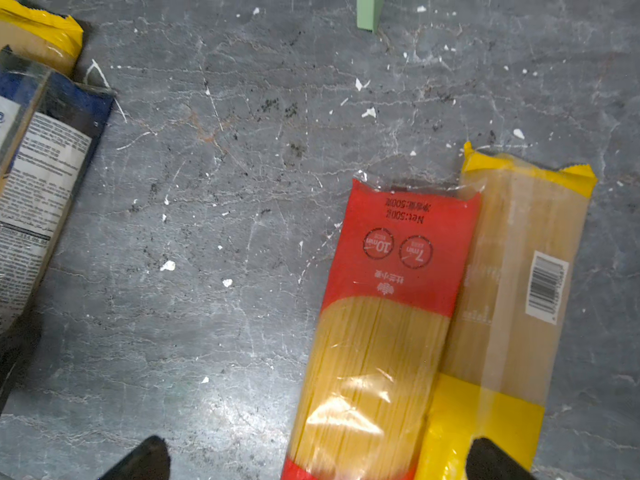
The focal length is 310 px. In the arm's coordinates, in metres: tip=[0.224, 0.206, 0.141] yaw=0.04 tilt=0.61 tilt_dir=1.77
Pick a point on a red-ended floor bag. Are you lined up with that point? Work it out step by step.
Red-ended floor bag: at (380, 357)
Going straight down, the gripper lands at: (342, 384)
Gap right in the picture ≈ 0.024 m
Gap up in the picture ≈ 0.016 m
Picture right, in the arm's axes = (cos(yaw), sin(yaw)) = (cos(0.04), sin(0.04)) = (0.999, 0.040)
Picture up, in the arm's axes = (-sin(yaw), cos(yaw)) = (-0.040, 0.999)
Move = gap right × picture right + gap up × picture up = 0.024 × (0.999, 0.040) + 0.016 × (-0.040, 0.999) = (0.023, 0.017) m
New position = tip + move = (0.224, 0.206) + (0.023, 0.017) = (0.247, 0.223) m
Length of the move = √(0.023² + 0.017²) = 0.029 m
Lined up (within 0.02 m)? 0.029 ≥ 0.02, so no
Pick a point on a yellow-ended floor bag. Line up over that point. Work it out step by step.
Yellow-ended floor bag: at (513, 304)
Going straight down, the gripper lands at: (342, 384)
Gap right in the picture ≈ 0.102 m
Gap up in the picture ≈ 0.047 m
Picture right, in the arm's axes = (cos(yaw), sin(yaw)) = (cos(0.04), sin(0.04)) = (0.999, 0.040)
Picture up, in the arm's axes = (-sin(yaw), cos(yaw)) = (-0.040, 0.999)
Move = gap right × picture right + gap up × picture up = 0.102 × (0.999, 0.040) + 0.047 × (-0.040, 0.999) = (0.100, 0.051) m
New position = tip + move = (0.224, 0.206) + (0.100, 0.051) = (0.324, 0.257) m
Length of the move = √(0.100² + 0.051²) = 0.112 m
Already lined up (within 0.02 m)? 0.112 ≥ 0.02, so no
